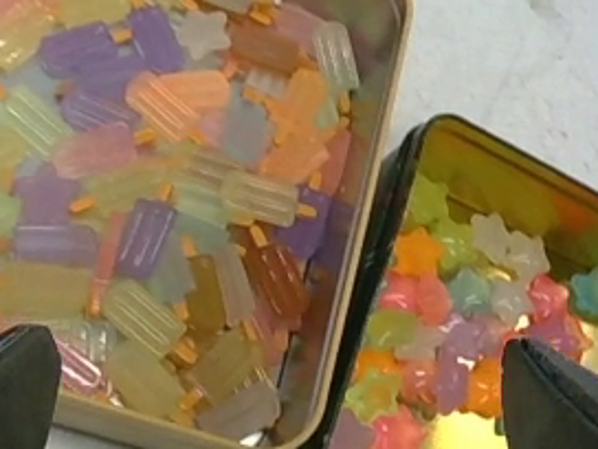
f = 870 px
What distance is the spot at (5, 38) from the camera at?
~304 mm.
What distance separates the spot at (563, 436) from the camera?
~113 mm.
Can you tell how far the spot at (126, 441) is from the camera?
~277 mm.
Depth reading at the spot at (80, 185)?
~295 mm.
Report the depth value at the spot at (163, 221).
~298 mm.
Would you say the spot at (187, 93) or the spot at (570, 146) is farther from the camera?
The spot at (570, 146).
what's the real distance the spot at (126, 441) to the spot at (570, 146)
~237 mm.
